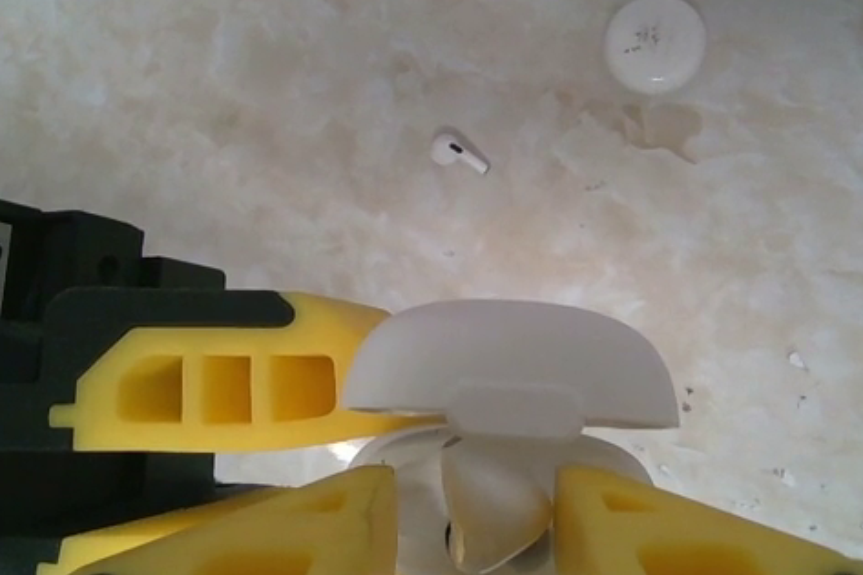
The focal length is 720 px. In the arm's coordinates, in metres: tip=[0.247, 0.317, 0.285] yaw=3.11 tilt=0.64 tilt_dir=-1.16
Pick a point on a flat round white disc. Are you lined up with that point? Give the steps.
Flat round white disc: at (654, 44)
Spot straight below the gripper: (476, 499)
Offset right in the image ≈ 0.012 m
Offset up in the image ≈ 0.154 m
Image right, in the arm's axes = (cos(yaw), sin(yaw)) = (cos(3.11), sin(3.11)) = (-1.000, 0.032)
Image up, in the arm's axes = (-sin(yaw), cos(yaw)) = (-0.032, -1.000)
Move = offset right * image right + offset up * image up = 0.012 * (-1.000, 0.032) + 0.154 * (-0.032, -1.000) = (-0.017, -0.154) m
Goal = tip + move = (0.247, 0.317) + (-0.017, -0.154) = (0.230, 0.163) m
Distance to move = sqrt((-0.017)^2 + (-0.154)^2) = 0.155 m
Lined up (within 0.02 m)? 0.155 >= 0.02, so no
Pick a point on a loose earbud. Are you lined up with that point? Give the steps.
Loose earbud: at (458, 152)
Spot straight below the gripper: (476, 499)
Offset right in the image ≈ -0.091 m
Offset up in the image ≈ 0.110 m
Image right, in the arm's axes = (cos(yaw), sin(yaw)) = (cos(3.11), sin(3.11)) = (-1.000, 0.032)
Image up, in the arm's axes = (-sin(yaw), cos(yaw)) = (-0.032, -1.000)
Move = offset right * image right + offset up * image up = -0.091 * (-1.000, 0.032) + 0.110 * (-0.032, -1.000) = (0.087, -0.113) m
Goal = tip + move = (0.247, 0.317) + (0.087, -0.113) = (0.334, 0.204) m
Distance to move = sqrt(0.087^2 + (-0.113)^2) = 0.143 m
Lined up (within 0.02 m)? 0.143 >= 0.02, so no
